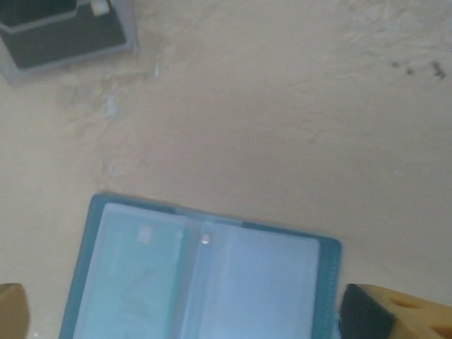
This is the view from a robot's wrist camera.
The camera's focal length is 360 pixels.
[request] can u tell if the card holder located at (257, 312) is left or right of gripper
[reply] That's right.
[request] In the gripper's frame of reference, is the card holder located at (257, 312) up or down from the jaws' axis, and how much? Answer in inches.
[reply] Move 3.6 in down.
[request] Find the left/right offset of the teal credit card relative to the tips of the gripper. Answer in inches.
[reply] Approximately 1.3 in left.
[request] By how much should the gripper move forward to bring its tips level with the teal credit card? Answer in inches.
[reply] Close to 3.7 in.
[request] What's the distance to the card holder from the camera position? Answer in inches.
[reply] That's 8.1 in.
